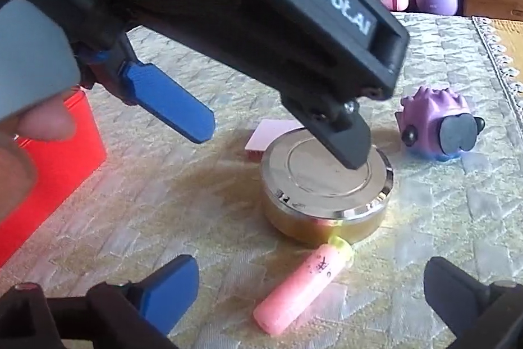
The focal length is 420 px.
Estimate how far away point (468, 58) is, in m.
0.430
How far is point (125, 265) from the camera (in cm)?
22.3
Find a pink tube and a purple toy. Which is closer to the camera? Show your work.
Pink tube: at (317, 271), depth ≈ 19.6 cm
Purple toy: at (439, 126), depth ≈ 25.7 cm
Depths: 19.6 < 25.7
Closer: pink tube
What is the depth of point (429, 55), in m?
0.434
